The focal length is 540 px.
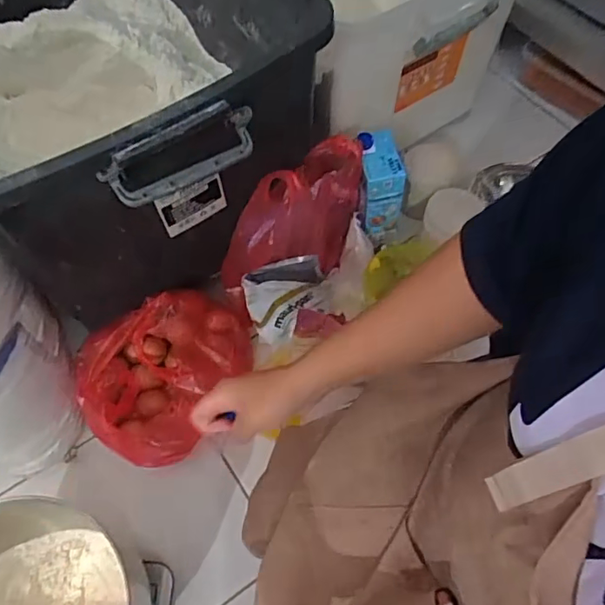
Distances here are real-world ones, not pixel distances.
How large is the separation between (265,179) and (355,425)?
1.070ft

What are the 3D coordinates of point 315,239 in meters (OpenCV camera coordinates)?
(0.023, -0.106, 0.914)

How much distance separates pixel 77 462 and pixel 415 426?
19.96 inches

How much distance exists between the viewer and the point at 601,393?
0.858 ft

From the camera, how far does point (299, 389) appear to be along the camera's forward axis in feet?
1.62

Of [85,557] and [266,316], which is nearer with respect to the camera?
[85,557]

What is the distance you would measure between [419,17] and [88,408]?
697 mm

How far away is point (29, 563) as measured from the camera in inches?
25.30

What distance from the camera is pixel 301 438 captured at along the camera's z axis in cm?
60.0

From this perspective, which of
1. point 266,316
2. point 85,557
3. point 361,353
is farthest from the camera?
point 266,316

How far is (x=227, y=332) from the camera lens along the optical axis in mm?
823

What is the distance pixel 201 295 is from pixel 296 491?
1.206ft

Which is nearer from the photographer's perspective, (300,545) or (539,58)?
(300,545)

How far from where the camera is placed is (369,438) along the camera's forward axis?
1.829 ft

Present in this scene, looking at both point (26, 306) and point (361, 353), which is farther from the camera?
point (26, 306)

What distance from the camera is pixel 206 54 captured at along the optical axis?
1001mm

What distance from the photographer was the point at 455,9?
30.07 inches

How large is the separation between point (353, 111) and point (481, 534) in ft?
2.26

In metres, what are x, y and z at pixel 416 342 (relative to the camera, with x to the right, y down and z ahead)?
(0.102, 0.035, 0.484)

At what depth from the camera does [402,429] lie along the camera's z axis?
53.9 cm

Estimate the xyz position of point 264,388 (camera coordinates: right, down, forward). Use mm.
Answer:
(-35, 79, 501)

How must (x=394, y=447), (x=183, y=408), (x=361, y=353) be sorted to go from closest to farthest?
(x=361, y=353) < (x=394, y=447) < (x=183, y=408)

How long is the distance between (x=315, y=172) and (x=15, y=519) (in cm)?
61.3
